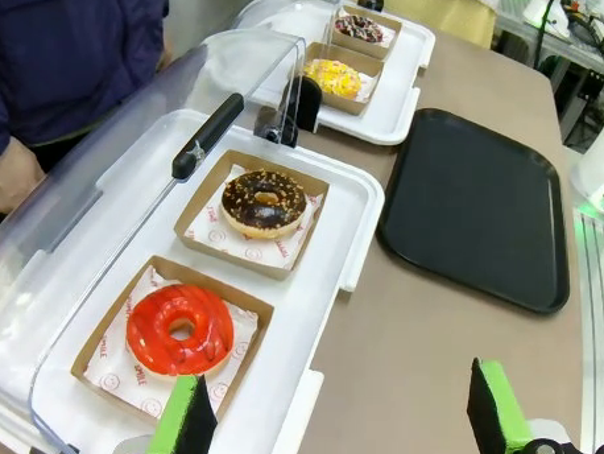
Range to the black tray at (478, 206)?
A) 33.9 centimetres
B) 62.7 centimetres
B
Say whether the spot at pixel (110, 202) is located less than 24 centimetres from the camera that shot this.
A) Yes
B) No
B
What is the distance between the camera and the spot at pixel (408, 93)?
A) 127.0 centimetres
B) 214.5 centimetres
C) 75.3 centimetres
C
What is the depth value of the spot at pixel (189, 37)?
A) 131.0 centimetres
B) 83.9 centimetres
A
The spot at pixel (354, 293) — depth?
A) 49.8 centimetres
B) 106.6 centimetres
A
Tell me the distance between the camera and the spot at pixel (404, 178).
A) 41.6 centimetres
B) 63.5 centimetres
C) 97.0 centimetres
B
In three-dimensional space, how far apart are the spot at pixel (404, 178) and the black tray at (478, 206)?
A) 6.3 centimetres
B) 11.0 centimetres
B
